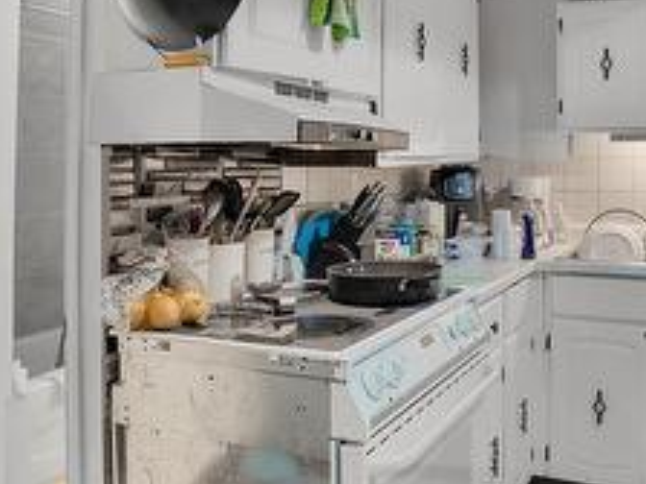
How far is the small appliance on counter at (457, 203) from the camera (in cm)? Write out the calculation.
Edge pixels: (449, 164), (449, 239)
Physical size ≈ 33.7 cm
Size in pixels = 239 - 164 = 75 px
Focal length ≈ 740 px
Depth = focal length × physical size / size in pixels = 740 × 33.7 / 75 = 332.5 cm
